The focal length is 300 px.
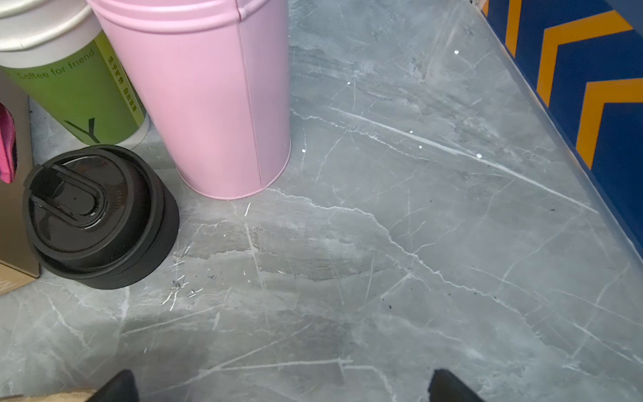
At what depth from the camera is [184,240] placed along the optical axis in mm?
222

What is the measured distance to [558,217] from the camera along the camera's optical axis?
26.6 centimetres

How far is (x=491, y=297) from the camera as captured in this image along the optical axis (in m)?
0.23

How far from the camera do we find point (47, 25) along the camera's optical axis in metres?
0.16

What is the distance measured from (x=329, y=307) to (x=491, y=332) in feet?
0.36

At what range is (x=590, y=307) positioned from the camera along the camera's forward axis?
0.23m

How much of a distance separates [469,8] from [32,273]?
52.0cm

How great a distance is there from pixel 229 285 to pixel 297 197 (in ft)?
0.28

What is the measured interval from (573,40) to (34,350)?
553 millimetres

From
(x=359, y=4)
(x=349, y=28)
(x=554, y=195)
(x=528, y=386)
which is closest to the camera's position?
(x=528, y=386)

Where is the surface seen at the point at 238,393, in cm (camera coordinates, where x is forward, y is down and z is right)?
(17.7, 11.3, -5.3)

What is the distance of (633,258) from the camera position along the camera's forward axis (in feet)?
0.84

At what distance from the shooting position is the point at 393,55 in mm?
344

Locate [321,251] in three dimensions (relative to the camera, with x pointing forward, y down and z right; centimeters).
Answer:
(22.9, 3.6, -0.2)

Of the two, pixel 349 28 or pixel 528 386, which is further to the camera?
pixel 349 28

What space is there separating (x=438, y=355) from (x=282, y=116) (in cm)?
18.4

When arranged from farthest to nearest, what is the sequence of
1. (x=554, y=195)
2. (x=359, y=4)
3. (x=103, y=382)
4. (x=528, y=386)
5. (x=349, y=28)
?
(x=359, y=4), (x=349, y=28), (x=554, y=195), (x=528, y=386), (x=103, y=382)

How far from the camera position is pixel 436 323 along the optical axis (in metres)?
0.21

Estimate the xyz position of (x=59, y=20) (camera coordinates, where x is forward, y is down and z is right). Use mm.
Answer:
(160, -98, -153)

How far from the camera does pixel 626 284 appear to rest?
0.24 metres

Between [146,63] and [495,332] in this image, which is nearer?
[146,63]

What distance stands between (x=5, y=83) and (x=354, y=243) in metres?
0.34

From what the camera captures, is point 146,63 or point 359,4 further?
point 359,4
